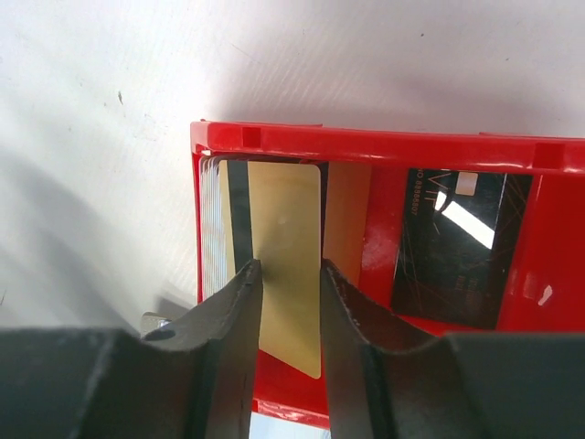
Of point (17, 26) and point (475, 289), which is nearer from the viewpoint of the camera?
point (475, 289)

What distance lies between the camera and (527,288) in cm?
16.5

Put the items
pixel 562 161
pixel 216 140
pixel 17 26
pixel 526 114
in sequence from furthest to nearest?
pixel 17 26 → pixel 526 114 → pixel 216 140 → pixel 562 161

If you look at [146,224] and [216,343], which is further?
[146,224]

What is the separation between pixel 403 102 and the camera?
0.578ft

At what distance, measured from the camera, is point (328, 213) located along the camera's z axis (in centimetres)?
14.2

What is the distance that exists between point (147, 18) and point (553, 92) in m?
0.22

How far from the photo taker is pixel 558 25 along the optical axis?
15.1 cm

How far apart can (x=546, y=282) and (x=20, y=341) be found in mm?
191

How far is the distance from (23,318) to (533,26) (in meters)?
0.41

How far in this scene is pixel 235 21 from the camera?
0.630 feet

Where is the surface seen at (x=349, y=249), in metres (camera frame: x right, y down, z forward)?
(0.027, 0.014, 0.172)

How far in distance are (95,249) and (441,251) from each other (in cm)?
23.9

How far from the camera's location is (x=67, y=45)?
0.23m

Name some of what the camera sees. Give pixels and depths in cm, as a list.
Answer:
- red bin [384,146]: 11.2 cm
- dark credit card [452,247]: 17.4 cm
- gold credit card [285,247]: 13.5 cm
- white credit card [212,229]: 15.3 cm

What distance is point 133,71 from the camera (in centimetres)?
21.9

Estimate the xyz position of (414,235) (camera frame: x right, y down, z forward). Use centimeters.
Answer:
(6.1, 0.7, 17.9)

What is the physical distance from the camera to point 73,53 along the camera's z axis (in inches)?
9.01
